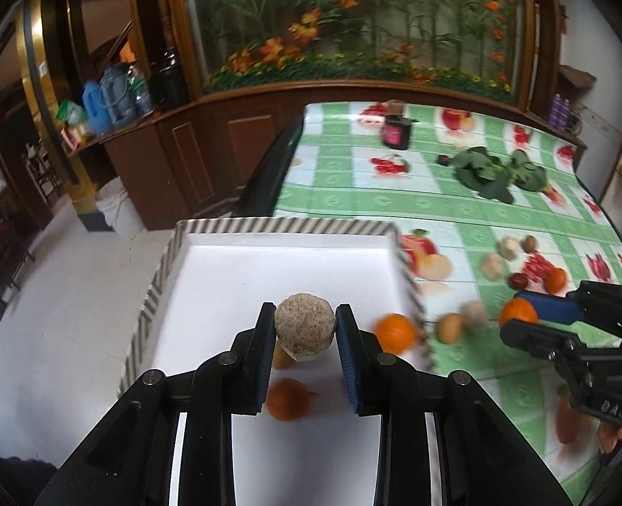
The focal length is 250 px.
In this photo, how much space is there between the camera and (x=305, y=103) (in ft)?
3.472

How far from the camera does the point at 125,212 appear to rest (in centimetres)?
133.7

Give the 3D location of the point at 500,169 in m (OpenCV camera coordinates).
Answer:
(0.328, -0.144, 0.332)

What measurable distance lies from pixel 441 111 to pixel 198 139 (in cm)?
118.3

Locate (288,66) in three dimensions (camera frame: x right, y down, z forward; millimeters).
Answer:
(-99, -884, 963)

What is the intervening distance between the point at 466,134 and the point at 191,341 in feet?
2.098

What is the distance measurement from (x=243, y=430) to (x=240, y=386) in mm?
121

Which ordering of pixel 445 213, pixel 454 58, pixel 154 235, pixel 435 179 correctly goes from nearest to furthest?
1. pixel 445 213
2. pixel 435 179
3. pixel 454 58
4. pixel 154 235

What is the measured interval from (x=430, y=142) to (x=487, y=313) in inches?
15.67

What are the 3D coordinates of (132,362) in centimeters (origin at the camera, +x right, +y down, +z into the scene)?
(-13.4, 8.3, 14.3)

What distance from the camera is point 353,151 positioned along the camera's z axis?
1.411ft

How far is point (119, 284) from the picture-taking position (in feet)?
3.895

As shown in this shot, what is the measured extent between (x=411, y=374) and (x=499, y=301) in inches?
8.76

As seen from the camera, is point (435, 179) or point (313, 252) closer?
point (313, 252)

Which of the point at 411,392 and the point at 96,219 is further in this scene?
the point at 96,219

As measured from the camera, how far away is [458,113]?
1.457 ft

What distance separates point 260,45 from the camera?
878 millimetres

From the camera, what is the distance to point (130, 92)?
35.12 inches

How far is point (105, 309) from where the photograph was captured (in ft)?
3.511

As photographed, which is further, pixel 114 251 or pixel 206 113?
pixel 114 251

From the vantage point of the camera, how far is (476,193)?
0.336 m

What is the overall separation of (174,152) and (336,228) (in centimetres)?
124.4

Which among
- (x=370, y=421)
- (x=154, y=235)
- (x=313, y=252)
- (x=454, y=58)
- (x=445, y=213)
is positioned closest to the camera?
(x=370, y=421)
